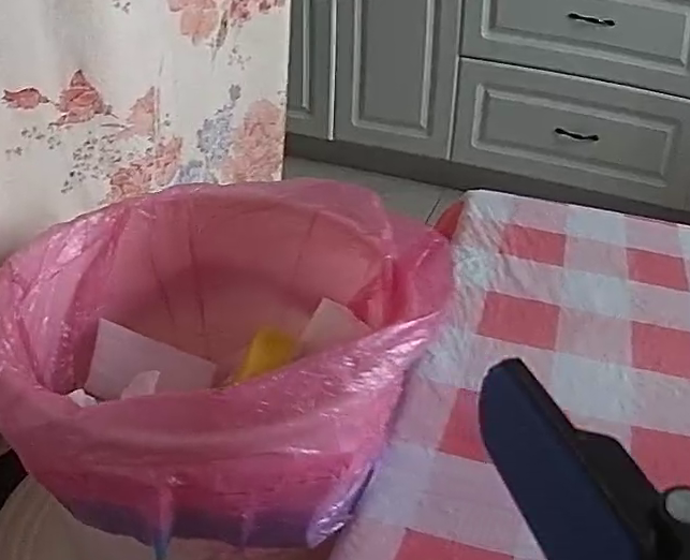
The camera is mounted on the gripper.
Who's closer to the camera, pixel (x=79, y=232) or pixel (x=559, y=158)?

pixel (x=79, y=232)

Compare the depth of pixel (x=326, y=190) and pixel (x=660, y=43); which is closer to the camera?

pixel (x=326, y=190)

Is pixel (x=543, y=301) more distant from the camera than 8.1 inches? Return a boolean.

true

Pixel (x=563, y=227) — depth (inches)?

22.9 inches

What distance is pixel (x=188, y=50) from the camera at (inches)?

23.1 inches

What's the as-the-crow-flies distance from pixel (x=543, y=301) to pixel (x=563, y=227) (inches)?

5.0 inches

